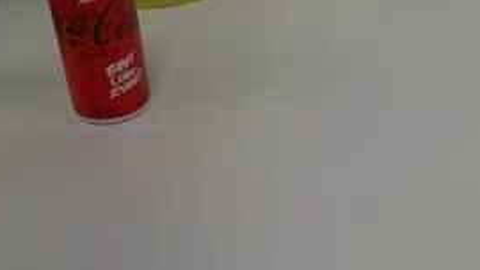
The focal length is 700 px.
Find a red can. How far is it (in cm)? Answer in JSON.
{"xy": [93, 0], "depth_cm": 40.3}
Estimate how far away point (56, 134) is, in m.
0.446
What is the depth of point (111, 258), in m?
0.348
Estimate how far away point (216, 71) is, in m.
0.495
